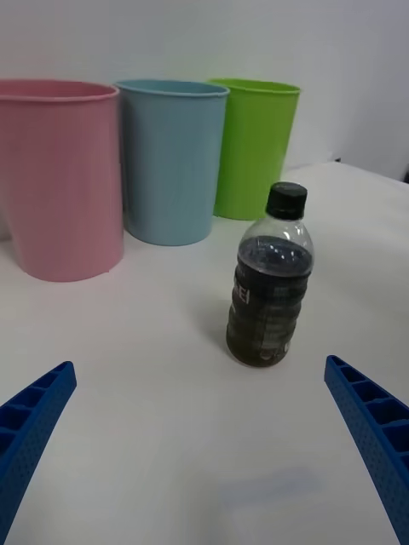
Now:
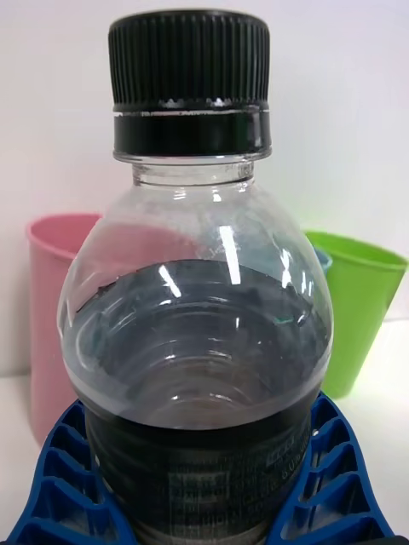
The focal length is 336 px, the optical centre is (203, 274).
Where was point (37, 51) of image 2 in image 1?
out of view
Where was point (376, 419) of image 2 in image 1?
hidden
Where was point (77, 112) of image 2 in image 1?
out of view
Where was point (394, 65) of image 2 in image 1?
out of view
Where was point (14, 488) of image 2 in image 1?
[22, 299]
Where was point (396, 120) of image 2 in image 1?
out of view
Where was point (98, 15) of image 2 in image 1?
out of view
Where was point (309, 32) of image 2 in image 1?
out of view
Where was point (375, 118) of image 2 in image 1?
out of view
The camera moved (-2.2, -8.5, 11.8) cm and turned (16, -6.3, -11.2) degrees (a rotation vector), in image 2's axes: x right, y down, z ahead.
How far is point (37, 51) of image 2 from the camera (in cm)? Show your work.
In image 1: out of view, so can't triangulate
Depth by eye ≈ 30.5 cm
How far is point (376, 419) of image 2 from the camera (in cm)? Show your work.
In image 1: hidden, so can't triangulate
Depth by eye ≈ 47.8 cm
